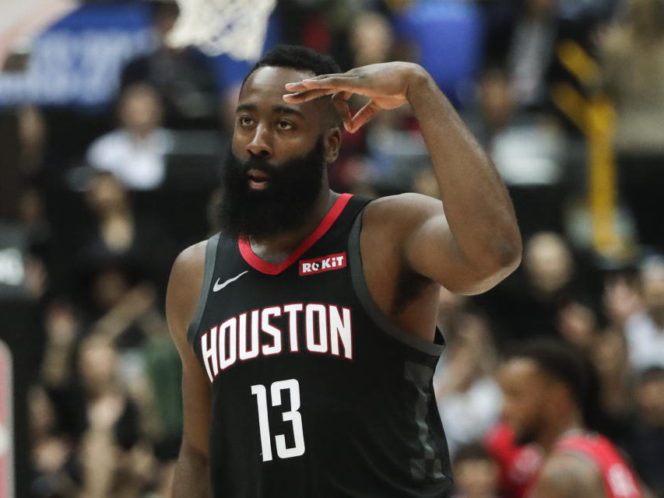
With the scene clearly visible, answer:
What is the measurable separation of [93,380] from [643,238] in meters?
7.75

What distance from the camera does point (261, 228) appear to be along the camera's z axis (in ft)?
23.3

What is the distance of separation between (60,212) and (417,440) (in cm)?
1468

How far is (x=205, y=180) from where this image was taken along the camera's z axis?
21542 millimetres

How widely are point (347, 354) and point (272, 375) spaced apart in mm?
224

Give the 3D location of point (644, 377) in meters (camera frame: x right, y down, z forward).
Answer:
(2.32, 0.95, 18.73)

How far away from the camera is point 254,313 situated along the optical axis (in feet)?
22.8

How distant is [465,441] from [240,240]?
1053 centimetres

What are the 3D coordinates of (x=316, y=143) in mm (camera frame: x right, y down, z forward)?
(-43, -294, 7012)

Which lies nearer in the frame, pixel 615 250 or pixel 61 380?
pixel 61 380

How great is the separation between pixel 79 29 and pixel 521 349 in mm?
13464

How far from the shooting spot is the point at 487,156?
6.33m

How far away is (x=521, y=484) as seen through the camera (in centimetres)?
1691

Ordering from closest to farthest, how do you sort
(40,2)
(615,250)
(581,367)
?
(581,367)
(40,2)
(615,250)

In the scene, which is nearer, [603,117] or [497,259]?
[497,259]

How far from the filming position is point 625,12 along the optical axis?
996 inches

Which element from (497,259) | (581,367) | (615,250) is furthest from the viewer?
(615,250)

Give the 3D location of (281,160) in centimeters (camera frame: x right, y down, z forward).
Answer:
(-14, -24, 695)

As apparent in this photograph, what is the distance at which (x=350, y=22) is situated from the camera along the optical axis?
23.7 m

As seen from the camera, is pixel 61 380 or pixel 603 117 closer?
pixel 61 380

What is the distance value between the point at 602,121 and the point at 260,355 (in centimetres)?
1774

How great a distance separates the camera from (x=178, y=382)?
18401mm

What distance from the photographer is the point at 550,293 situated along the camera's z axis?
20.1 meters
